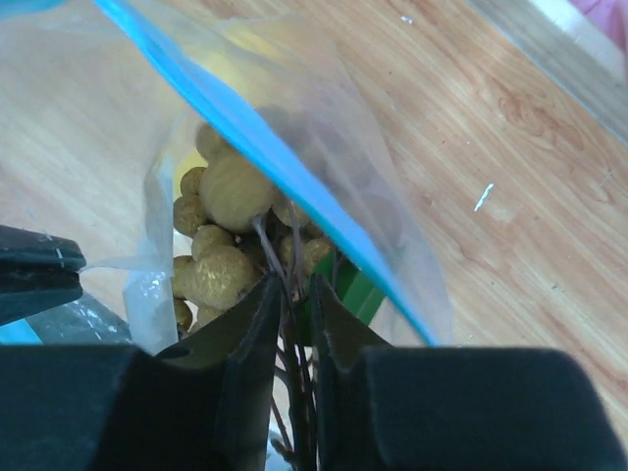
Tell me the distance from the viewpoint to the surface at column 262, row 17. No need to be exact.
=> Looking through the camera, the surface at column 262, row 17 is about 12in away.
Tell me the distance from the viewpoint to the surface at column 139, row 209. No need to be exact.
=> Looking through the camera, the surface at column 139, row 209 is about 13in away.
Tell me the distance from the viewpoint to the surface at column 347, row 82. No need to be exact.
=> Looking through the camera, the surface at column 347, row 82 is about 12in away.
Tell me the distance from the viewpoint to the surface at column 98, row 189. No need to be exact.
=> Looking through the camera, the surface at column 98, row 189 is about 13in away.
